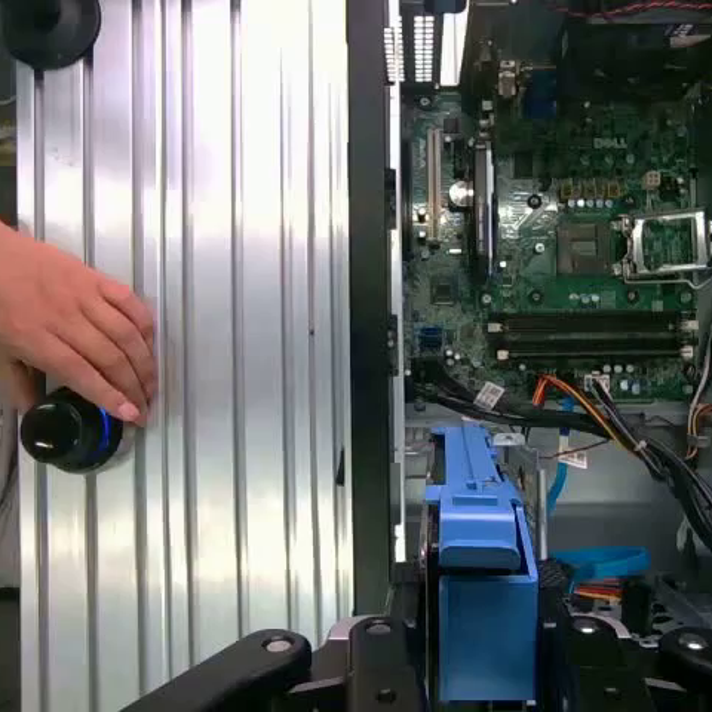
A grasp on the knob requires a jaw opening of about 66 millimetres.
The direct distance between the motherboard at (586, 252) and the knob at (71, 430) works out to 402 millimetres.
